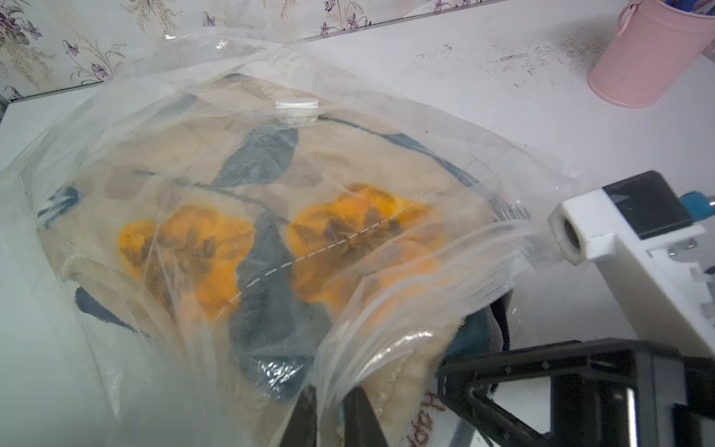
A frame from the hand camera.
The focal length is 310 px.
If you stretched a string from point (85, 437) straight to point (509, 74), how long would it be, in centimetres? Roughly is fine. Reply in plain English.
Estimated: 67 centimeters.
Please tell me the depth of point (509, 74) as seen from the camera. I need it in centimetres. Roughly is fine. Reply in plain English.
Depth: 50 centimeters.
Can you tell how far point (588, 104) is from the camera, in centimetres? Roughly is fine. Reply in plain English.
Around 47 centimeters.
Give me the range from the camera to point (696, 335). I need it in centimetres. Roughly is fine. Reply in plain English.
13 centimeters.
